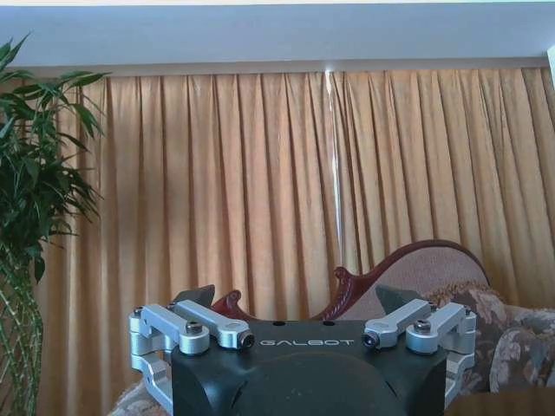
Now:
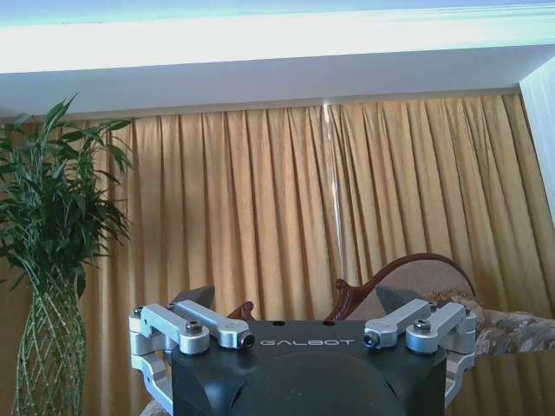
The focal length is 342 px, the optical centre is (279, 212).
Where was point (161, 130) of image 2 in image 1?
[141, 94]
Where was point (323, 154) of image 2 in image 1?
[324, 127]
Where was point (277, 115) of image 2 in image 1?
[273, 81]
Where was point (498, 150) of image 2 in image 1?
[514, 129]
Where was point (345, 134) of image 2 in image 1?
[348, 105]
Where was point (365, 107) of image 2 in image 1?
[371, 76]
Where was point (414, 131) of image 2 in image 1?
[425, 104]
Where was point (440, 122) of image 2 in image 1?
[453, 96]
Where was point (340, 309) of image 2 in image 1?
[339, 301]
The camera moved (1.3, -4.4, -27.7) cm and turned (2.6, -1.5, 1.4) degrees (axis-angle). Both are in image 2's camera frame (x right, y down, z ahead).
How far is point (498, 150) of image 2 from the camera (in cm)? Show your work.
Match in image 1: (514, 129)
Lens distortion: small
Corrected for the turn = (514, 129) rotated by (-2.6, 1.5, -1.4) degrees = (523, 138)
Disparity in x = 523 - 498 = 25 px
Pixels from centre = 523 - 279 = 244 px
Depth = (focal length * move right - pixels from centre * move ahead) / disparity = (342 * 1.3 - 244 * (-27.7)) / 25 = (444.6 - (-6758.8)) / 25 = 7203.4 / 25 = 288.1 cm
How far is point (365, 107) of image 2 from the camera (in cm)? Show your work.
Match in image 1: (371, 76)
Lens distortion: small
Corrected for the turn = (371, 76) rotated by (-2.6, 1.5, -1.4) degrees = (376, 90)
Disparity in y = 90 - 107 = -17 px
Pixels from centre = 90 - 212 = -122 px
Depth = (focal length * move down - pixels from centre * move ahead) / disparity = (342 * (-4.4) - (-122) * (-27.7)) / (-17) = (-1504.8 - 3379.4) / (-17) = -4884.2 / (-17) = 287.3 cm
